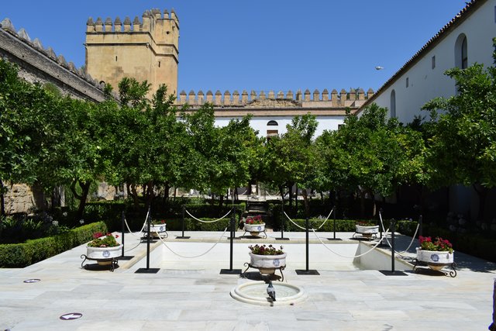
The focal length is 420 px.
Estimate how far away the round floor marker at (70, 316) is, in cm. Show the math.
Edge pixels: (59, 317), (82, 315)
Real span across the line of sight ~ 32.9 cm
Apparent span = sqrt((82 - 59)**2 + (317 - 315)**2) = 23 px
Distance from the camera = focal length * real span / apparent span = 420 * 32.9 / 23 = 600.8 cm
